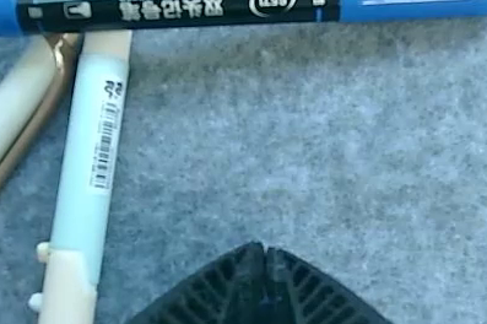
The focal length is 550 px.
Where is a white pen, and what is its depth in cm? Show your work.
Location: (71, 255)
Endpoints: (54, 216), (107, 224)
Span in pixels = √((107 − 54)² + (224 − 216)²) = 54 px
Real span ≈ 1.3 cm
Distance from the camera = focal length × real span / span in pixels = 550 × 1.3 / 54 = 13.2 cm
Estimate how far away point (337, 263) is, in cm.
13.7
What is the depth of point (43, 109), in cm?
14.3
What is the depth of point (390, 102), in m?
0.142
